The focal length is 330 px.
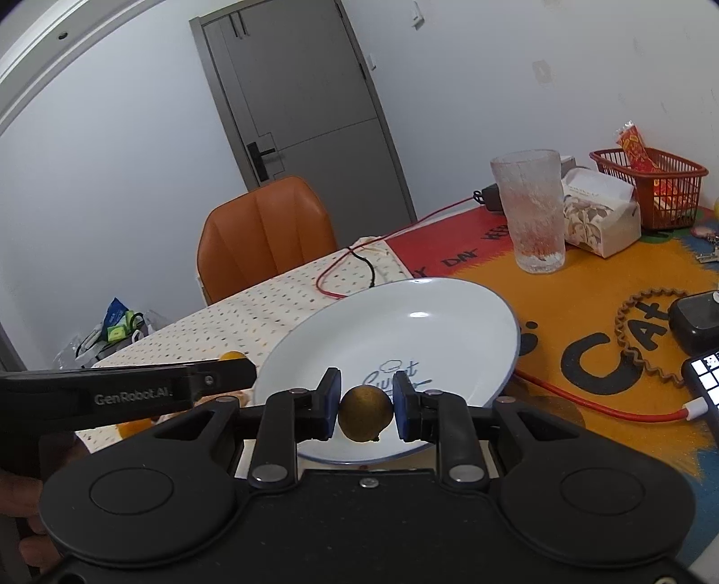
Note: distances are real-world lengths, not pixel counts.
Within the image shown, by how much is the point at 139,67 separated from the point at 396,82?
1585 millimetres

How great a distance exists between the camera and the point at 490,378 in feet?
0.652

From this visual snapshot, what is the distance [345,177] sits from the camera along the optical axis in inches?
75.19

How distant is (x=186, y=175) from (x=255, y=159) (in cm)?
43.4

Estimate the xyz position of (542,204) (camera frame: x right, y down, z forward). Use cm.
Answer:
(17.5, -9.3, 30.0)

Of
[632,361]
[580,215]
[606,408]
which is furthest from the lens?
[580,215]

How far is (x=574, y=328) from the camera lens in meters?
0.249

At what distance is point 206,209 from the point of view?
179.0 centimetres

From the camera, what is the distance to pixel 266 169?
1.781 metres

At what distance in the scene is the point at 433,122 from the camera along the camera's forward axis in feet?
4.141

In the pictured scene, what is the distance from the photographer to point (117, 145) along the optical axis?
147.3 centimetres

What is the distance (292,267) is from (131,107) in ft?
5.318

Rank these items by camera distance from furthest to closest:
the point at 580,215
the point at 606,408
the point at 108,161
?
the point at 108,161 → the point at 580,215 → the point at 606,408

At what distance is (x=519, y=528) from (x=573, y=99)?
79.2 centimetres

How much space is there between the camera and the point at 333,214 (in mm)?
1977

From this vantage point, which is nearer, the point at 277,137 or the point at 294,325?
the point at 294,325

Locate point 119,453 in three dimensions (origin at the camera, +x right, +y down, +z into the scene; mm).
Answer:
(-53, 33, 50)

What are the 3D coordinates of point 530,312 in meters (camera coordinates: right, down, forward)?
(0.152, 0.016, 0.292)

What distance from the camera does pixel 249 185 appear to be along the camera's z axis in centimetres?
179.2

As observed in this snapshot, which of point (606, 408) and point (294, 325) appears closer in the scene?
point (606, 408)

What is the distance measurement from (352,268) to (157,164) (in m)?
1.811

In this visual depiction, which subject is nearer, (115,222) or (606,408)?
(606,408)

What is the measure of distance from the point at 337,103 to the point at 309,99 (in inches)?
6.49
